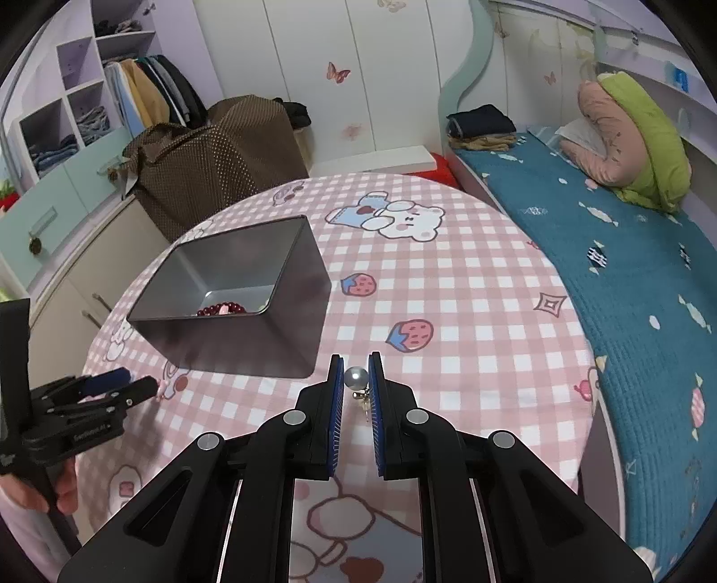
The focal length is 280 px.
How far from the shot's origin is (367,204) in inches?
12.84

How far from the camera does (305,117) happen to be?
117.2cm

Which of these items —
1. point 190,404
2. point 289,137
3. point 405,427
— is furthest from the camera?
point 289,137

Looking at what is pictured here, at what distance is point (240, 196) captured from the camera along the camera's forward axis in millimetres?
794

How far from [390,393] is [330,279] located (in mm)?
168

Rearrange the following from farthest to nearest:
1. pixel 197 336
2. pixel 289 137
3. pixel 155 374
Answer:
pixel 289 137, pixel 155 374, pixel 197 336

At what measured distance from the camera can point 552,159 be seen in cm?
95.2

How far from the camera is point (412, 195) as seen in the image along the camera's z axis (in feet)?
1.051

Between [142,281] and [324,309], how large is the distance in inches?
13.59

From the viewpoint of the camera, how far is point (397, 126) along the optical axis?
1.309 meters

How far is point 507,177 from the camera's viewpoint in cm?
88.1

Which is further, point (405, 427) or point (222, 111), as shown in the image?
point (222, 111)

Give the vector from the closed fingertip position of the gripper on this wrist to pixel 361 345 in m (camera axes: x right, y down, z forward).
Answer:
(0.005, -0.003, 0.062)

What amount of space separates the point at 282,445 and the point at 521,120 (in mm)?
1833

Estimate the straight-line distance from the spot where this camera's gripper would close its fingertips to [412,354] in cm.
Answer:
6.1

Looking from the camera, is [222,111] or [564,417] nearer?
[564,417]

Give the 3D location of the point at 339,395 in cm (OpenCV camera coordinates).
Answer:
(-0.5, 3.5, 9.5)

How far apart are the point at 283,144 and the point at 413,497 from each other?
3.828ft

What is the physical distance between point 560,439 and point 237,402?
21.5cm

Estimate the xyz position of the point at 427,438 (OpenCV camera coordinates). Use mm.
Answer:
(20, 38, 67)

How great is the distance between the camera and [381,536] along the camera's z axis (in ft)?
0.340

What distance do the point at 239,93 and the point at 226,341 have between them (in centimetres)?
159.8

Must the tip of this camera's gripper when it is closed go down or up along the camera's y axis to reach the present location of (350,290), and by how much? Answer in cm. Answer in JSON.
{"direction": "up", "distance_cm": 4.3}

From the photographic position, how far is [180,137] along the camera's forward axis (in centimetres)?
68.4

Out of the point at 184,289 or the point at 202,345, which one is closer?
the point at 202,345

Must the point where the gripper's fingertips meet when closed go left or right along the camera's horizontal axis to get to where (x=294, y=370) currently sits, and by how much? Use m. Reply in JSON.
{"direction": "left", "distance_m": 0.040}

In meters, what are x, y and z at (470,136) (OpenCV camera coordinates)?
(0.553, -0.765, 1.067)
